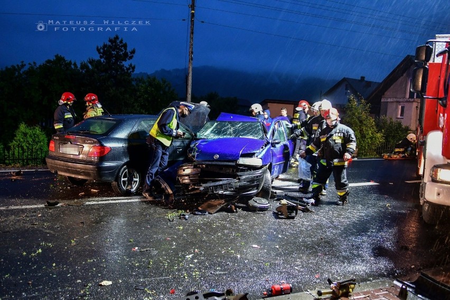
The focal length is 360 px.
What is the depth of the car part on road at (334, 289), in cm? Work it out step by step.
Opposite edges: (317, 290), (353, 291)
Physical span ≈ 33.3 cm
Apparent span = sqrt((353 - 317)^2 + (291 - 290)^2) = 36 px
Distance from the camera = focal length * physical span / apparent span = 360 * 33.3 / 36 = 333.0 cm
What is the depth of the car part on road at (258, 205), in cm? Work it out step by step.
Opposite edges: (247, 204), (270, 204)
Physical span ≈ 39.4 cm
Apparent span = 270 - 247 = 23 px
Distance from the camera = focal length * physical span / apparent span = 360 * 39.4 / 23 = 616.7 cm
